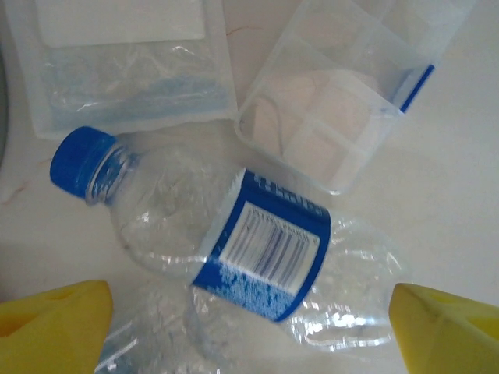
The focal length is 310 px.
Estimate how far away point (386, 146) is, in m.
0.165
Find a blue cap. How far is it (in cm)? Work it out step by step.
Location: (80, 153)
Endpoints: (62, 189), (95, 129)
Size in the image = sqrt((95 - 62)**2 + (189 - 129)**2) = 68 px
True size ~ 2.8 cm
Distance = focal length * true size / size in the image = 310 * 2.8 / 68 = 12.8 cm
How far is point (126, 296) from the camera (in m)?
0.170
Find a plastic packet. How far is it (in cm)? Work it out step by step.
Location: (103, 68)
Endpoints: (22, 69), (228, 53)
Size in the image = sqrt((228 - 22)**2 + (69 - 53)**2) = 207 px
True size ~ 9.5 cm
Distance = focal length * true size / size in the image = 310 * 9.5 / 207 = 14.2 cm
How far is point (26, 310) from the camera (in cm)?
7.1
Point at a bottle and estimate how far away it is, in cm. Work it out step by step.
Location: (205, 222)
Endpoints: (202, 288), (257, 175)
Size in the image = sqrt((257 - 202)**2 + (288 - 175)**2) = 126 px
True size ~ 5.1 cm
Distance = focal length * true size / size in the image = 310 * 5.1 / 126 = 12.5 cm
